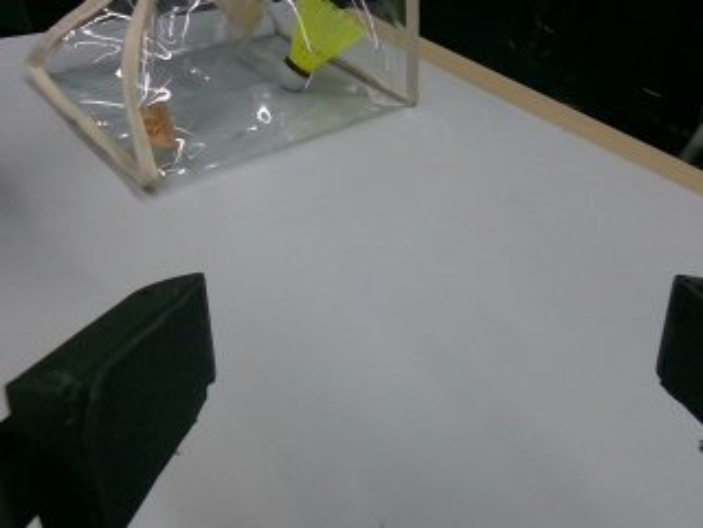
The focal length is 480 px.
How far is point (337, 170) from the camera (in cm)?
35.1
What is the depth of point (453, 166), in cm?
37.3
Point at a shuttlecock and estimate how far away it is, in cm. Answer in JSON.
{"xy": [326, 31], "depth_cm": 41.2}
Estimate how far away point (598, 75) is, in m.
1.729
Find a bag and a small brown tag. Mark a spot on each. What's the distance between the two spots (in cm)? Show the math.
Bag: at (196, 82), depth ≈ 41.7 cm
Small brown tag: at (154, 113), depth ≈ 31.5 cm
Gap across the image ≈ 6.1 cm
Depth gap = 41.7 - 31.5 = 10.2 cm
Distance = √(gap across the image² + depth gap²) = √(6.1² + 10.2²) = 11.9 cm
